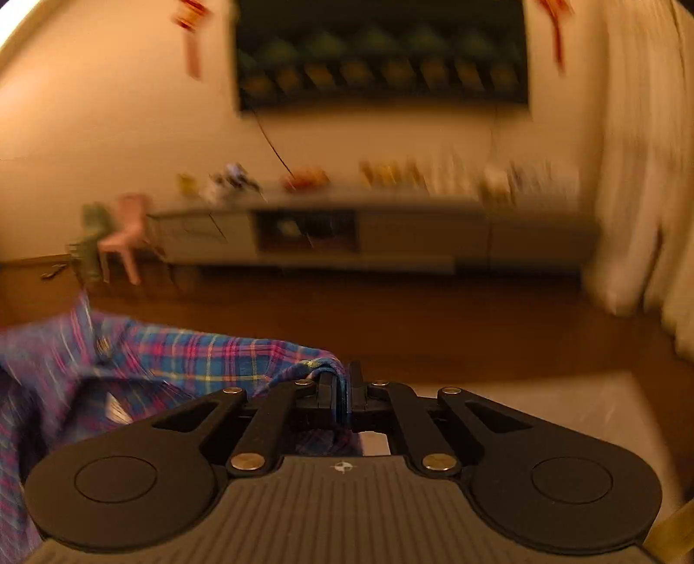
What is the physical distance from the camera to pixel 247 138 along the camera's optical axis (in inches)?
57.46

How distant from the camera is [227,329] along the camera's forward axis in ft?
4.262

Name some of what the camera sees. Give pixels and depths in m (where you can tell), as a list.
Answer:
- dark wall-mounted screen [382, 52]: 1.086 m
- pale curtain [642, 174]
- table [542, 412]
- wooden floor [391, 326]: 1.240 m
- long low grey cabinet [391, 234]: 1.300 m

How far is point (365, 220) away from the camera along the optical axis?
1.296 metres

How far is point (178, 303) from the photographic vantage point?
1.485 m

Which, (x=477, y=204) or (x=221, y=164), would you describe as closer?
(x=477, y=204)

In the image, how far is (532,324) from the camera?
1169 millimetres

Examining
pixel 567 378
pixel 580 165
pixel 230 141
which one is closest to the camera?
pixel 567 378

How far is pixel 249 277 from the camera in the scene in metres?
1.644

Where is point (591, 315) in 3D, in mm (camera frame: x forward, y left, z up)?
(1163, -1108, -94)

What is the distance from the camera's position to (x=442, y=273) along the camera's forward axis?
1476 millimetres

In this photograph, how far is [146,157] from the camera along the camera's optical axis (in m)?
1.589

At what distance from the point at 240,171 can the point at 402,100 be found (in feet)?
2.892

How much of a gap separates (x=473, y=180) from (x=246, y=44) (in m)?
1.252

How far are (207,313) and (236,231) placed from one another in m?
0.402

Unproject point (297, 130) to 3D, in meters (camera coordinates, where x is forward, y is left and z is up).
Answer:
(1.408, 0.245, 0.790)

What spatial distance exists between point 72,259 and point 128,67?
1.689 m

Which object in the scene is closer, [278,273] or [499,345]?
[499,345]
